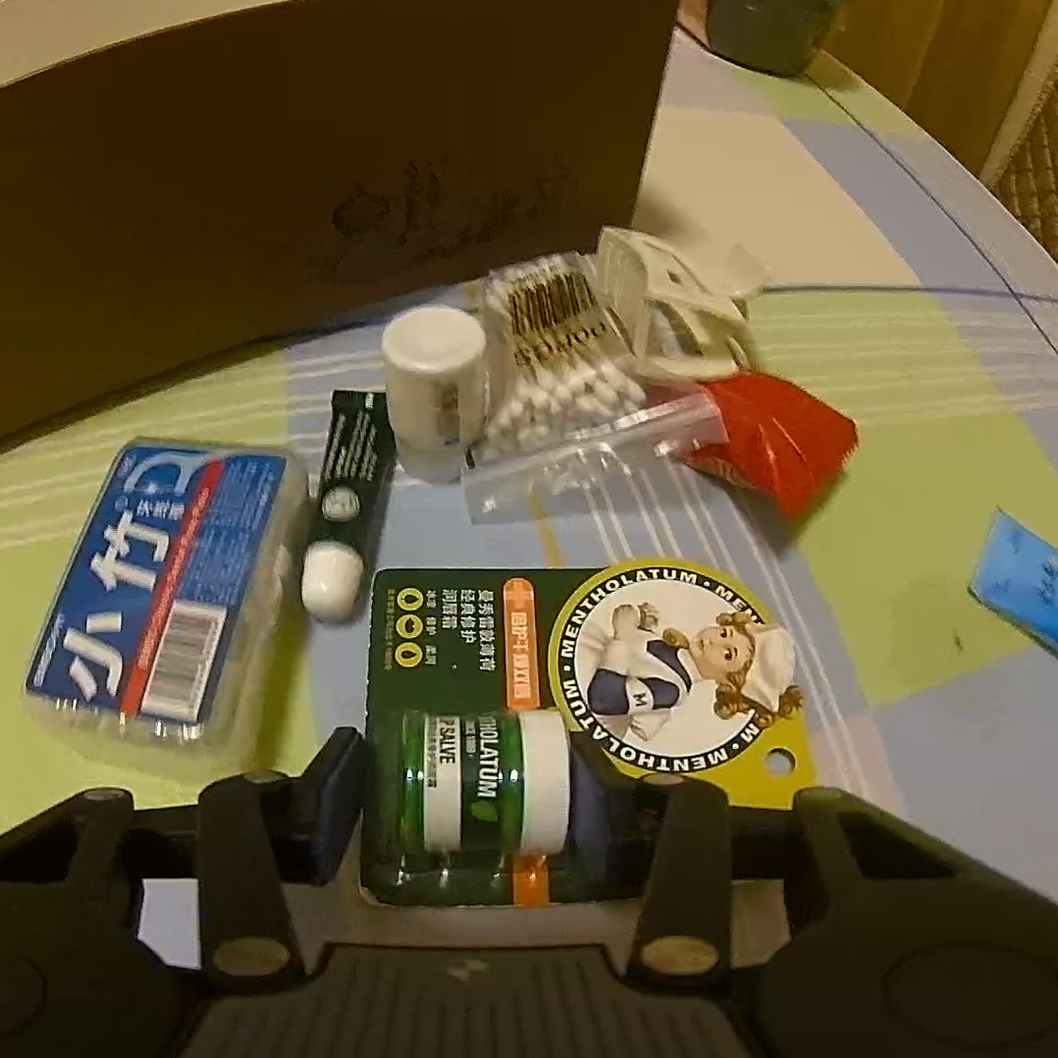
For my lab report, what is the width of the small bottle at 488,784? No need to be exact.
About 3cm.

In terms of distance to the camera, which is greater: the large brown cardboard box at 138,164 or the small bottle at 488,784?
The large brown cardboard box.

